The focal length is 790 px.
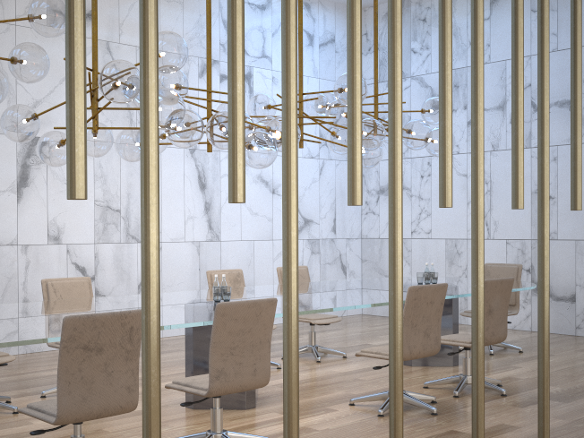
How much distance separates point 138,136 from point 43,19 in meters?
1.40

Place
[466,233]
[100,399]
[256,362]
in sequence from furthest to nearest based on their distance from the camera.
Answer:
1. [466,233]
2. [256,362]
3. [100,399]

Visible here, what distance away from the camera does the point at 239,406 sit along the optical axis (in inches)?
244

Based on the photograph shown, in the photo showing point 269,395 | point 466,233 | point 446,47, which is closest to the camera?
point 446,47

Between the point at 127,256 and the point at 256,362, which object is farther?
the point at 127,256

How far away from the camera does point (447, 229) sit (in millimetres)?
11943

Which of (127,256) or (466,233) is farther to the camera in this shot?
(466,233)

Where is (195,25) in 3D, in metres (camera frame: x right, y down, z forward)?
(-1.30, -2.61, 10.75)

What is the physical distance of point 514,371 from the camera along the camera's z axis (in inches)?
313

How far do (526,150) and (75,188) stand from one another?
10777 millimetres

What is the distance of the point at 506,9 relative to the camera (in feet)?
37.0

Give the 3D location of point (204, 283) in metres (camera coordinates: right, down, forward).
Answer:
(-1.20, 0.88, 10.80)

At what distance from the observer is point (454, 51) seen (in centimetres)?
1188

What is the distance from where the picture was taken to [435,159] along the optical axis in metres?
12.1

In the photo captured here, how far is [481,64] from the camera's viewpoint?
57.6 inches

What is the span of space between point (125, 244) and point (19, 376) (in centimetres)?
271

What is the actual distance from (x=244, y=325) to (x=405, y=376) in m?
3.25

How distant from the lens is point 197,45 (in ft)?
35.3

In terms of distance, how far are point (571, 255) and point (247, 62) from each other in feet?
16.9

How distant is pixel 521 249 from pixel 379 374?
13.9 feet

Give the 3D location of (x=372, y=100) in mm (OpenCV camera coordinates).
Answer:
(1290, -1910, 12985)

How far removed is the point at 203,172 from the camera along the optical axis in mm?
10812

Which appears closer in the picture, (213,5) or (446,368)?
(446,368)
